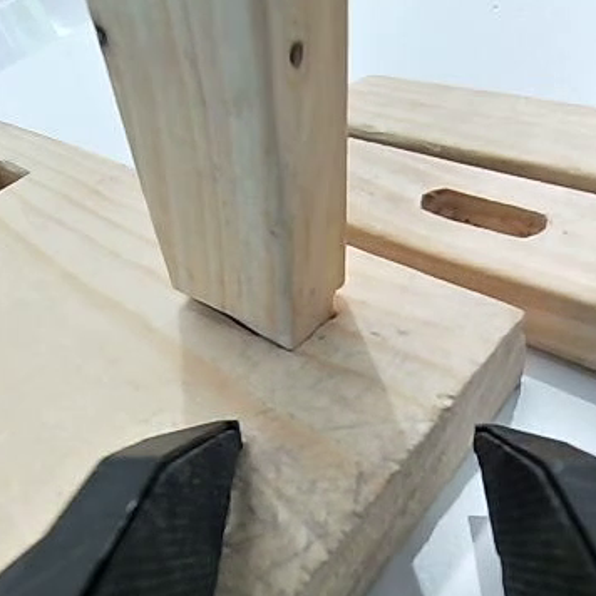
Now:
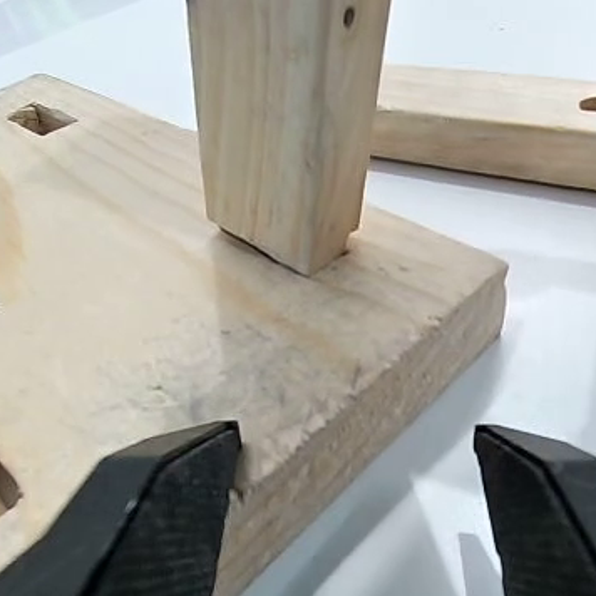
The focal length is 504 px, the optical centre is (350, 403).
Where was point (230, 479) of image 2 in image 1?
on the gripper
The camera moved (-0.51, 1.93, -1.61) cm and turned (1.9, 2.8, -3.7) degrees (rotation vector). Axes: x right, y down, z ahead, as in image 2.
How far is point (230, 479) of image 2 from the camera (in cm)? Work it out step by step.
Same point in image 1: it moves with the camera, so can't triangulate
Depth by eye ≈ 8.7 cm
